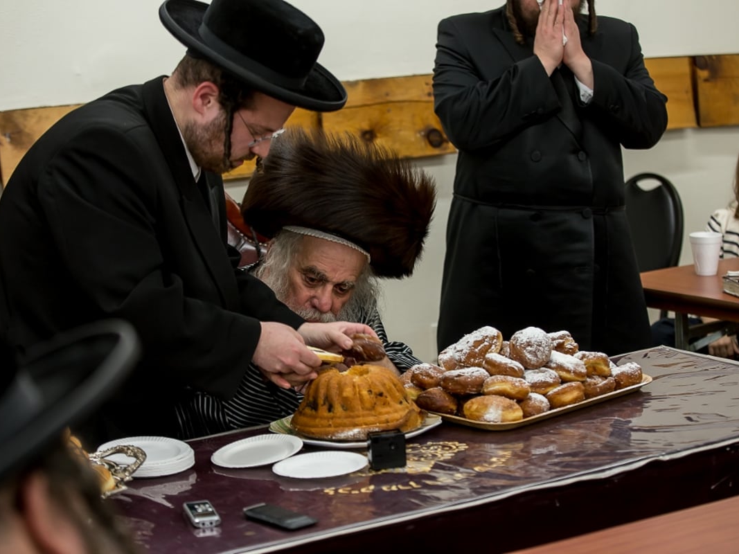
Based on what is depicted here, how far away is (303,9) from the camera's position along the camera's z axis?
4.59 m

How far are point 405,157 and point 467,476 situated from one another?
3.10 meters

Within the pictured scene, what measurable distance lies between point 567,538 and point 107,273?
110 cm

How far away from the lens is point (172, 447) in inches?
82.8

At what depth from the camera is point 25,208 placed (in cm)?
224

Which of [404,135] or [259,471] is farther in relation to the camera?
[404,135]

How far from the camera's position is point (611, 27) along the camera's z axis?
3772 millimetres

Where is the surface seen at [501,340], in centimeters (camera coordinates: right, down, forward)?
(33, 16, 249)

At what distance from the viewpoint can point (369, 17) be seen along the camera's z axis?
481cm

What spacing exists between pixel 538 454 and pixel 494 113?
1.74 m

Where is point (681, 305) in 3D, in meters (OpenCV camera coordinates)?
(1.18, 0.11, 3.74)

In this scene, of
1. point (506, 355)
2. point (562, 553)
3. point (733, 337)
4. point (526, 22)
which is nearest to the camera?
point (562, 553)

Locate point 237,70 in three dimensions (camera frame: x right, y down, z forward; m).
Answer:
(-0.30, -0.47, 2.23)

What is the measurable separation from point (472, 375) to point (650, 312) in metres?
4.11

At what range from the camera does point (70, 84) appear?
4.16 metres

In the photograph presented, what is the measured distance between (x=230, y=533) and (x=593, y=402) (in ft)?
3.34

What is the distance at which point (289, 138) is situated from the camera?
294 centimetres

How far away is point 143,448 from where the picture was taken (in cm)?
211

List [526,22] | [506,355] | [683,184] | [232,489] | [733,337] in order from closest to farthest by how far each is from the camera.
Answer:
[232,489]
[506,355]
[526,22]
[733,337]
[683,184]

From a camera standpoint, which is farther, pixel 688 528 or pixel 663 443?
pixel 663 443

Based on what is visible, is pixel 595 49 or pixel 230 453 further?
pixel 595 49

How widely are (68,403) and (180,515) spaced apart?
4.27 ft

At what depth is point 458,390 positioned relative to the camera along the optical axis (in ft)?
7.52
